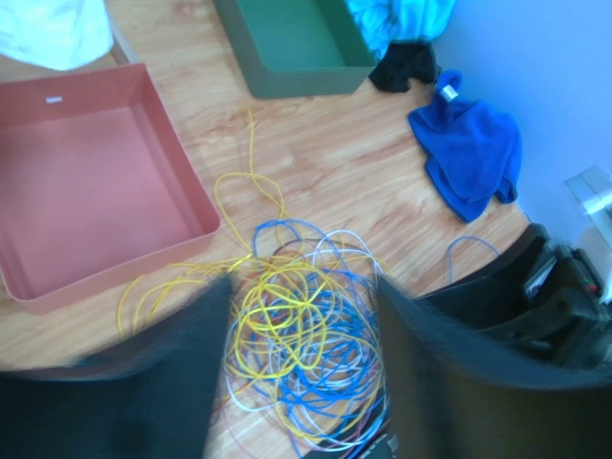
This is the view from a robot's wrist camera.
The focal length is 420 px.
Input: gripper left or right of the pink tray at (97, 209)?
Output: right
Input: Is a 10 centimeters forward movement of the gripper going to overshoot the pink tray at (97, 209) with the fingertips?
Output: No
